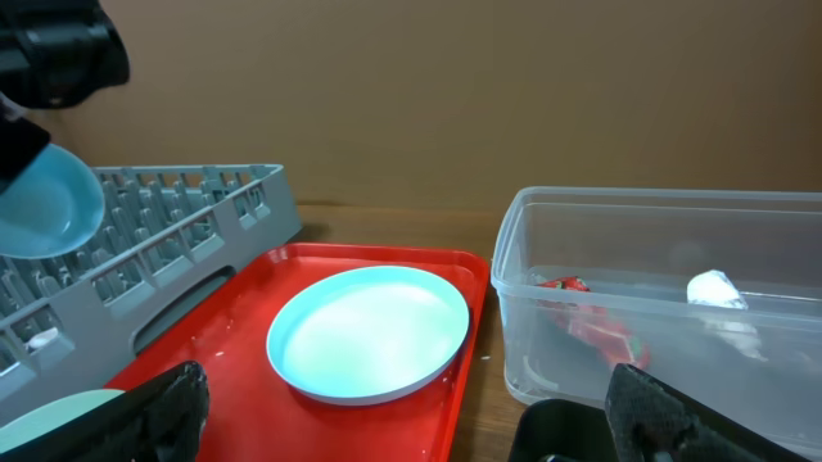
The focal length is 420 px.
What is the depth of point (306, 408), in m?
0.324
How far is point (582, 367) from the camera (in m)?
0.283
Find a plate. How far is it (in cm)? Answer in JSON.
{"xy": [366, 334], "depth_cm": 39.4}
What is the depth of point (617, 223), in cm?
39.4
